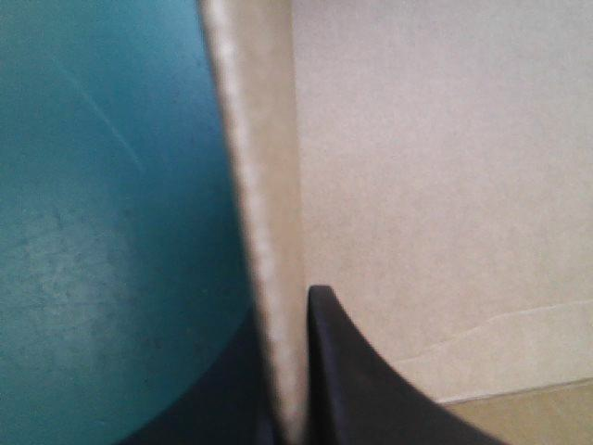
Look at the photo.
From the lens, the surface at (403, 346) is about 8 inches away.
The camera is separated from the surface at (480, 277) by 8 inches.
The surface at (174, 135) sits 8 inches from the camera.
